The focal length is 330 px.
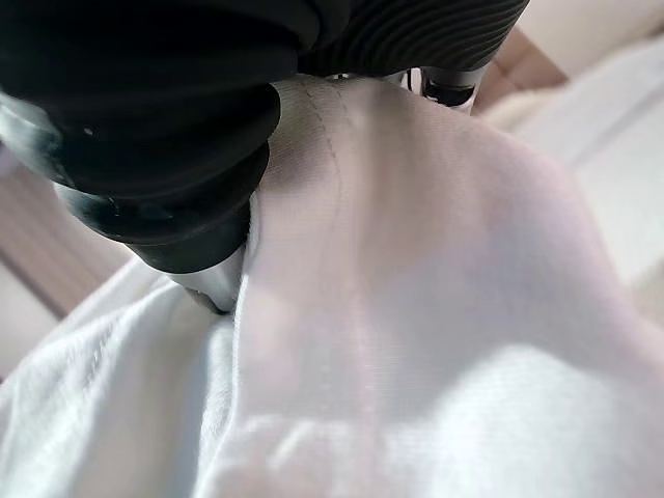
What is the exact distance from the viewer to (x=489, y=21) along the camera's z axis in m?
0.067

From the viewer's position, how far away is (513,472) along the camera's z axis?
3.74 inches

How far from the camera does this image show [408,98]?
0.267 feet

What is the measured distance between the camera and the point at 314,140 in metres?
0.073

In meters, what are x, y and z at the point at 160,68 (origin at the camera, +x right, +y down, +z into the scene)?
(-0.020, -0.025, 0.044)

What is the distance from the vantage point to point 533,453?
9.6cm

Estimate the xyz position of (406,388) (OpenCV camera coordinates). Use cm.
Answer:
(2.3, 3.2, 8.5)

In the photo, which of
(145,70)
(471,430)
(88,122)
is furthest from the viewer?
(471,430)

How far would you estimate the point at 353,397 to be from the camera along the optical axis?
0.265ft

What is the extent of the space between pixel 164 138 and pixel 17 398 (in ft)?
0.247

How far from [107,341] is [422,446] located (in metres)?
0.079

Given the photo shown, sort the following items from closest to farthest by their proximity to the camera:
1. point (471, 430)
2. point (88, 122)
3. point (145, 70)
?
point (145, 70)
point (88, 122)
point (471, 430)

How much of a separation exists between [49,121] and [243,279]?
47 mm

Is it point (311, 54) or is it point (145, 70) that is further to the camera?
point (311, 54)

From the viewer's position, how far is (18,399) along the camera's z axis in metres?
0.081

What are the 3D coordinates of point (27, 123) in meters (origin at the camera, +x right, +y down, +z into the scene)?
(-0.057, -0.027, 0.065)

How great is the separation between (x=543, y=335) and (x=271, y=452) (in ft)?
0.244

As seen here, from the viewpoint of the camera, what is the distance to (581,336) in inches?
3.38

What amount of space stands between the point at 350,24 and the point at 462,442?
0.321ft

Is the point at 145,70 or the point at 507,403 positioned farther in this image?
the point at 507,403

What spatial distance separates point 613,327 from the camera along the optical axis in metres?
0.084

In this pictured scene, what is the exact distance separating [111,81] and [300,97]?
40 mm

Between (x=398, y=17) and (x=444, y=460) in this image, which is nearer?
(x=398, y=17)
